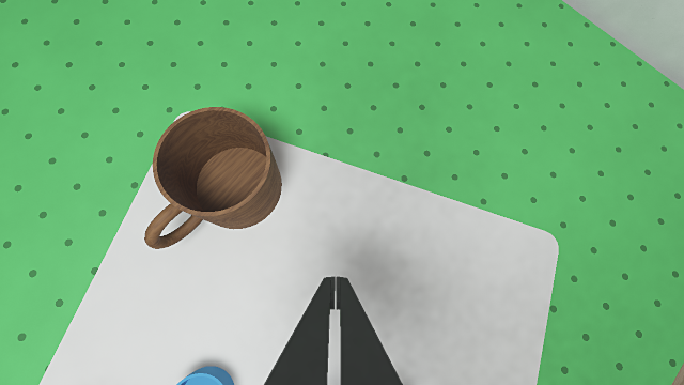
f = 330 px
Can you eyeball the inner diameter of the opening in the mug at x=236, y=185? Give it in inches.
3
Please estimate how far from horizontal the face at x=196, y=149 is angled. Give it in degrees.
89
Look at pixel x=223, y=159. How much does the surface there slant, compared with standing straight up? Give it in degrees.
90
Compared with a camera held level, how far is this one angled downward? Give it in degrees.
76
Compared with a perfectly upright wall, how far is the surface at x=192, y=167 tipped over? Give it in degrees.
1
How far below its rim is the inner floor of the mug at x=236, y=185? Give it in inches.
3
